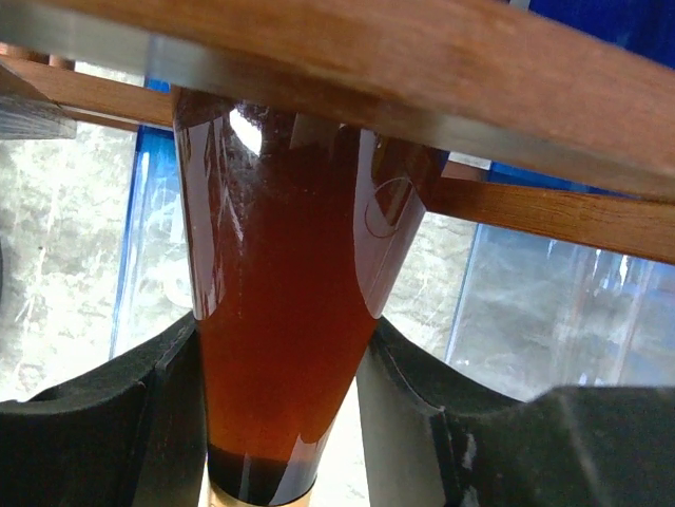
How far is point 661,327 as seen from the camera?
0.675ft

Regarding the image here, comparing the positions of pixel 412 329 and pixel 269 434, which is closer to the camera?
pixel 269 434

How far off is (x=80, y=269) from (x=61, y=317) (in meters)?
0.04

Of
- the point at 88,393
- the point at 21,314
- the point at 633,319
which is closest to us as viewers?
the point at 88,393

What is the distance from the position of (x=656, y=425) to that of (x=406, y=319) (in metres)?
0.21

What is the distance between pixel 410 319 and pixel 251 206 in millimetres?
172

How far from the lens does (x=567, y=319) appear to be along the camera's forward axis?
0.22 meters

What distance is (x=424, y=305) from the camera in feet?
0.78

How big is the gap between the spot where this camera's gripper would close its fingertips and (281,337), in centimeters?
5.3

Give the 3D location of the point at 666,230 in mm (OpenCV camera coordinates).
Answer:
(47, -3, 68)

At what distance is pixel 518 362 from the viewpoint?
0.23m

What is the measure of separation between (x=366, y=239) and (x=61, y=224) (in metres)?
0.31

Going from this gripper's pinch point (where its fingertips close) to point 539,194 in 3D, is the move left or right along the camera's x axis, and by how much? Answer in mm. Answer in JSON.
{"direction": "right", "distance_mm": 53}

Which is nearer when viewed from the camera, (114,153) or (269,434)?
(269,434)

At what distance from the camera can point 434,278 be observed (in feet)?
0.77

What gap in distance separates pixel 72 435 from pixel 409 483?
0.05 meters

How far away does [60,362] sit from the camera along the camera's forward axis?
0.33m

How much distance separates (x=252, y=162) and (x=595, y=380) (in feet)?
0.67

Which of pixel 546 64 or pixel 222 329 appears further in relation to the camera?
pixel 222 329

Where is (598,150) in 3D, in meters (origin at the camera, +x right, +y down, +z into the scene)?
(0.022, -0.009, 0.041)

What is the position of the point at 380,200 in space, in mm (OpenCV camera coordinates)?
(8, -10, 85)

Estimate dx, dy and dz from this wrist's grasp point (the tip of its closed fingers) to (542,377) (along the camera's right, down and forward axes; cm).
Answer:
(11.3, 4.1, 7.4)

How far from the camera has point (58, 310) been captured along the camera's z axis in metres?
0.33

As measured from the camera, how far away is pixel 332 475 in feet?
0.86

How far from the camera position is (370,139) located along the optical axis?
0.255 feet

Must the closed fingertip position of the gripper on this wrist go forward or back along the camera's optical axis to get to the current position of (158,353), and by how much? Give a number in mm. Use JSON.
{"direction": "back", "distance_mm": 56}

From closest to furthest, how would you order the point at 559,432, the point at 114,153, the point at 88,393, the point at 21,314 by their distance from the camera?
1. the point at 559,432
2. the point at 88,393
3. the point at 114,153
4. the point at 21,314
